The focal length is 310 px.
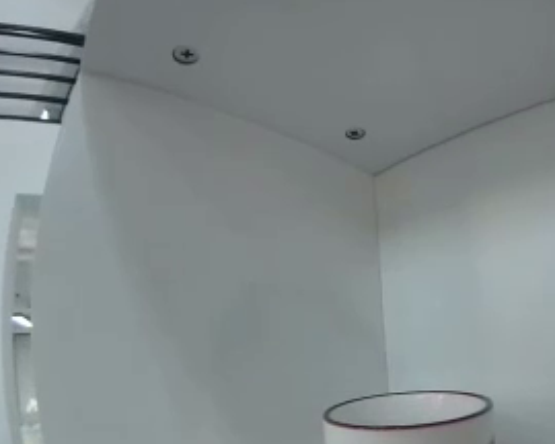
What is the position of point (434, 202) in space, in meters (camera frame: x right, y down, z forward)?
(0.122, -0.022, 0.238)

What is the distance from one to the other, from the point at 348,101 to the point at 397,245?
0.399 feet

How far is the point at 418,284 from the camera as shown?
0.232m

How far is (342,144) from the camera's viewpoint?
0.882ft

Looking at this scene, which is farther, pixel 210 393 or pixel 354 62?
pixel 354 62

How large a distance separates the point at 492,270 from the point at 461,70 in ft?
0.443

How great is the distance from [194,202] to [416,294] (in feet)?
0.570

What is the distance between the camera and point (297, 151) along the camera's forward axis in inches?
10.37

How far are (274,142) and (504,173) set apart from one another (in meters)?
0.169

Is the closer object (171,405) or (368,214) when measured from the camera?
(171,405)

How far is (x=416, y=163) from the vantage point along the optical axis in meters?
0.264

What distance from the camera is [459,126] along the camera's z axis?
0.740ft

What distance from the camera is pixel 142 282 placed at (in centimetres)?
17.6

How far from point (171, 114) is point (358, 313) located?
0.634 ft

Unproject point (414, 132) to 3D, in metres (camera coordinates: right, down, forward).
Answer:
(0.101, -0.077, 0.244)

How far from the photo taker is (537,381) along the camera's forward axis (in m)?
0.129

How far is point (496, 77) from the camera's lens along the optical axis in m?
0.176

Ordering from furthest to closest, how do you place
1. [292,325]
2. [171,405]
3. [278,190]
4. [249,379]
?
[278,190], [292,325], [249,379], [171,405]

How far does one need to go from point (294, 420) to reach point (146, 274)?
0.415ft

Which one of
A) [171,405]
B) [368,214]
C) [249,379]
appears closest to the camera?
[171,405]

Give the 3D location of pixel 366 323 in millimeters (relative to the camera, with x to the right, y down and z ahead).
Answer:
(70, 82, 243)

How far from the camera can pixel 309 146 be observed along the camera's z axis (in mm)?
272

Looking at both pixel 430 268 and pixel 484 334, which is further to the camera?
pixel 430 268
